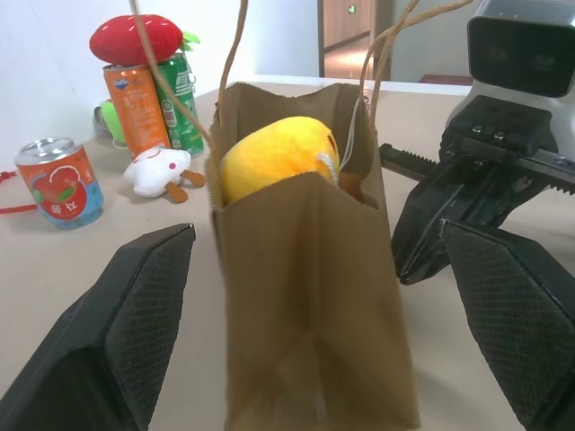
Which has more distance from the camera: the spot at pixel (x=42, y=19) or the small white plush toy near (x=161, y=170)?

The spot at pixel (x=42, y=19)

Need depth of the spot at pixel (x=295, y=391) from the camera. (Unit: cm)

About 17.7 cm

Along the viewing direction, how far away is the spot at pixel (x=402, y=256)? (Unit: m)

About 0.151 m

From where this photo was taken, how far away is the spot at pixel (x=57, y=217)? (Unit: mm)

About 370 mm

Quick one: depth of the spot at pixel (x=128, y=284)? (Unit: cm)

About 6.5 cm

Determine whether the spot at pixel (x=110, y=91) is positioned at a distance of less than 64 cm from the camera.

Yep

